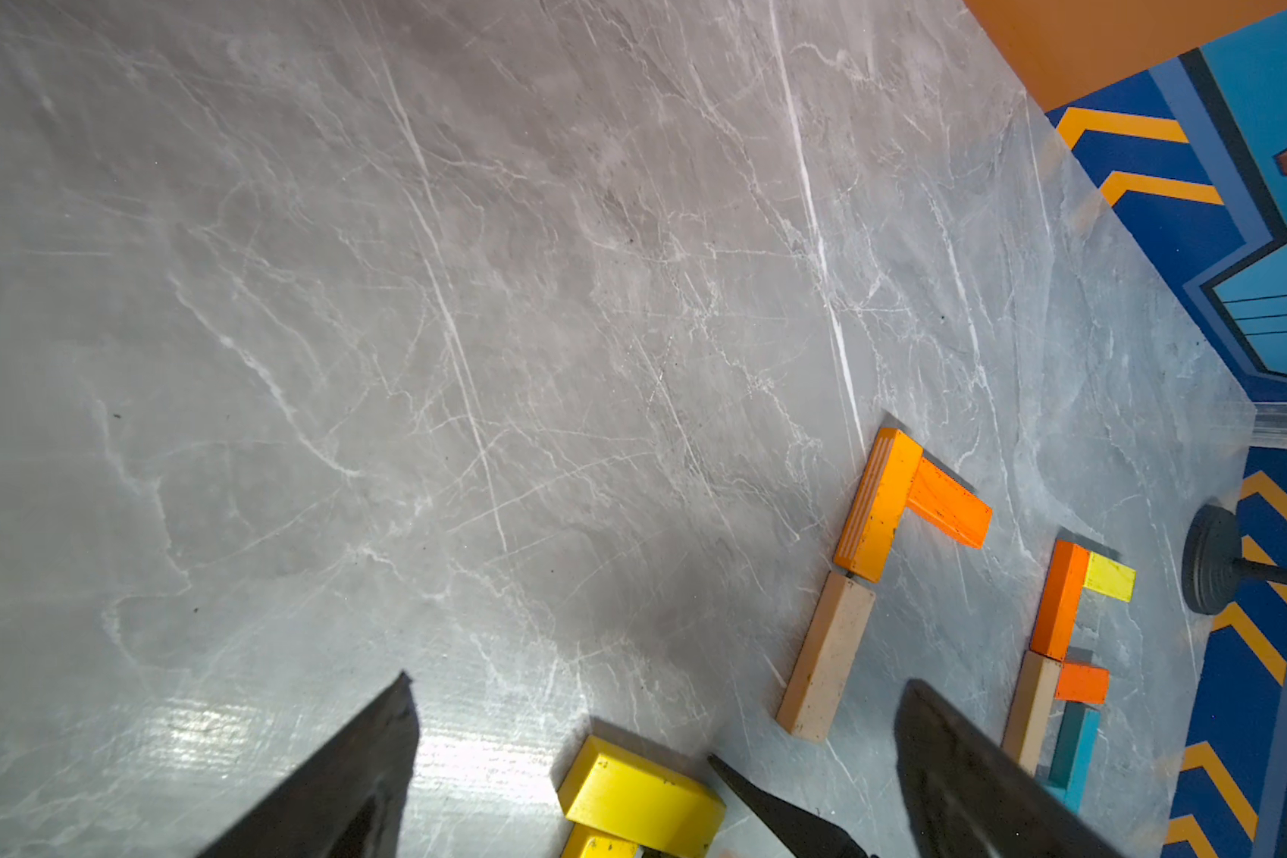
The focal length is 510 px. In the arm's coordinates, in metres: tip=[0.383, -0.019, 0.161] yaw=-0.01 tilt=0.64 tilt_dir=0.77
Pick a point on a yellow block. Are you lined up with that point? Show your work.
Yellow block: at (618, 794)
Spot straight below the gripper: (507, 535)
Error right in the picture ≈ 0.047 m
Error up in the picture ≈ -0.118 m
Picture right, in the arm's axes = (cos(yaw), sin(yaw)) = (cos(-0.01), sin(-0.01)) = (1.000, -0.010)
Picture up, in the arm's axes = (-sin(yaw), cos(yaw)) = (0.010, 1.000)
Move = error right · picture right + error up · picture up = 0.047 · (1.000, -0.010) + (-0.118) · (0.010, 1.000) = (0.046, -0.118) m
New position = tip + move = (0.383, -0.019) + (0.046, -0.118) = (0.429, -0.137) m
Distance to move = √(0.046² + (-0.118)²) = 0.127 m
Lined up (within 0.02 m)? 0.127 ≥ 0.02, so no
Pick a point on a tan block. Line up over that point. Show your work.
Tan block: at (846, 602)
Spot straight below the gripper: (507, 535)
Error right in the picture ≈ 0.192 m
Error up in the picture ≈ -0.056 m
Picture right, in the arm's axes = (cos(yaw), sin(yaw)) = (cos(-0.01), sin(-0.01)) = (1.000, -0.010)
Picture up, in the arm's axes = (-sin(yaw), cos(yaw)) = (0.010, 1.000)
Move = error right · picture right + error up · picture up = 0.192 · (1.000, -0.010) + (-0.056) · (0.010, 1.000) = (0.191, -0.058) m
New position = tip + move = (0.383, -0.019) + (0.191, -0.058) = (0.574, -0.077) m
Distance to move = √(0.191² + (-0.058)²) = 0.200 m
Lined up before moving (within 0.02 m)? 0.200 ≥ 0.02, so no
